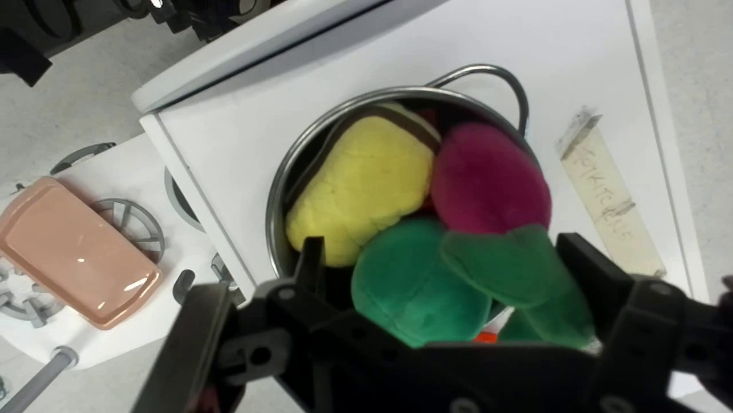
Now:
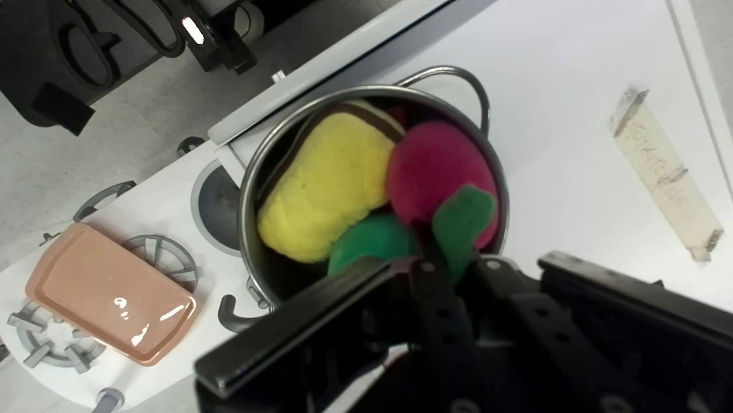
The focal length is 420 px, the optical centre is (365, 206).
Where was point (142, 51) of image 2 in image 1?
[107, 8]
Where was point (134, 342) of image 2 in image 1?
[93, 304]
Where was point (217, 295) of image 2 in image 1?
[179, 269]
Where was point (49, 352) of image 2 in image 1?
[7, 302]
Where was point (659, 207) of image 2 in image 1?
[602, 239]
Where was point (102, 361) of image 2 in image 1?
[60, 319]
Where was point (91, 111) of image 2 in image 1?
[49, 63]
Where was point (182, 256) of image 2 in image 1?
[150, 225]
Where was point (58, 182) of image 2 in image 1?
[48, 134]
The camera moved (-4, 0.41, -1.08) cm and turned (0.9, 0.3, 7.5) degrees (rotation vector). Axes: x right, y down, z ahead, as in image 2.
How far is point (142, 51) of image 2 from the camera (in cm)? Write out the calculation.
In image 1: (107, 8)
Lens distortion: small
With the camera's turn undone = (107, 8) rotated by (-0.9, -0.3, -7.5) degrees = (83, 51)
Disparity in x = 83 - 142 = -59 px
Pixels from centre = 83 - 365 = -282 px
Depth = (focal length * move right - pixels from centre * move ahead) / disparity = (420 * (-4) - (-282) * (-1.08)) / (-59) = (-1680 - 304.56) / (-59) = -1984.56 / (-59) = 33.6 cm
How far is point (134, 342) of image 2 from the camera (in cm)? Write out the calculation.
In image 1: (93, 304)
Lens distortion: small
With the camera's turn undone = (93, 304) rotated by (-0.9, -0.3, -7.5) degrees = (104, 346)
Disparity in x = 104 - 134 = -30 px
Pixels from centre = 104 - 365 = -261 px
Depth = (focal length * move right - pixels from centre * move ahead) / disparity = (420 * (-4) - (-261) * (-1.08)) / (-30) = (-1680 - 281.88) / (-30) = -1961.88 / (-30) = 65.4 cm
